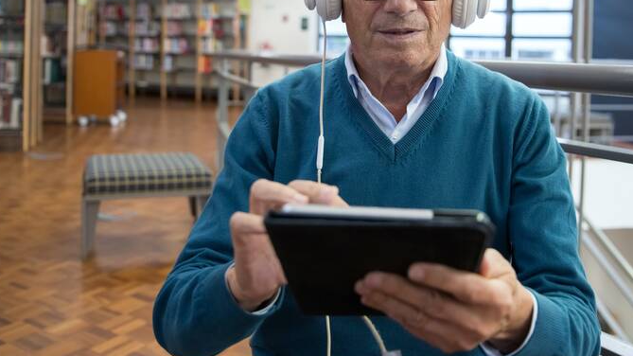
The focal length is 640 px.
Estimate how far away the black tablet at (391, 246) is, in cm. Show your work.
Edge pixels: (266, 230), (493, 237)
Physical span ~ 21.4 cm
Span in the image = sqrt((493 - 266)**2 + (237 - 230)**2) = 227 px
Distance = focal length * physical span / span in the image = 640 * 21.4 / 227 = 60.3 cm
